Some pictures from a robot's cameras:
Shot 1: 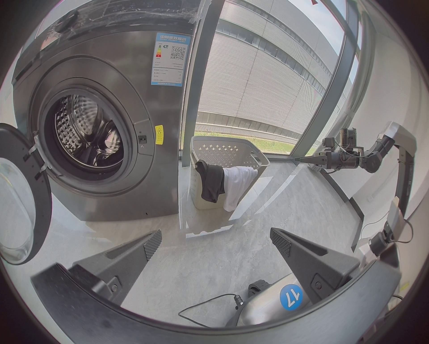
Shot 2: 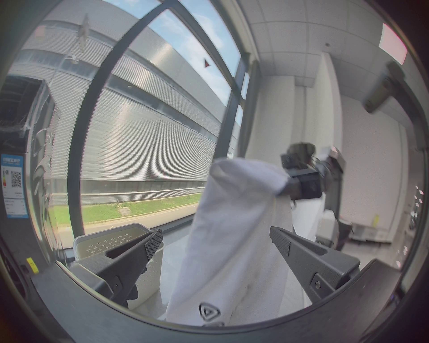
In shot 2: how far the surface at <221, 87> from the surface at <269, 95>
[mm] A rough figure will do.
about 1104 millimetres

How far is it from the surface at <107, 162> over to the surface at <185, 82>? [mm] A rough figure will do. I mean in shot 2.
about 857 millimetres

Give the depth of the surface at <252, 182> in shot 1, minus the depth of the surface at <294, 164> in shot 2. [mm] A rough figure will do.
416 millimetres

